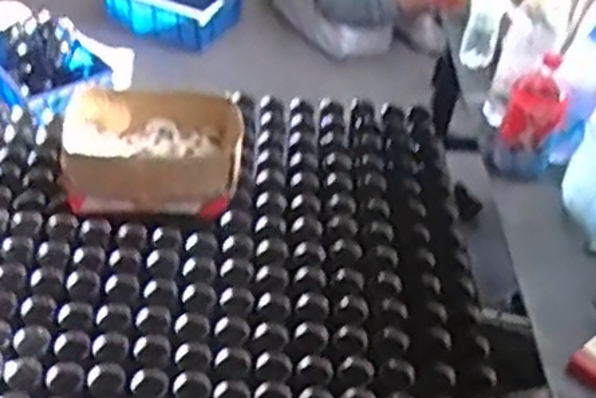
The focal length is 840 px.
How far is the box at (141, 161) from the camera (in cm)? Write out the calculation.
Edges: (60, 152), (242, 152)
Physical span ≈ 40.2 cm
Span in the image = 242 - 60 = 182 px
Distance from the camera = focal length × physical span / span in the image = 840 × 40.2 / 182 = 185.5 cm
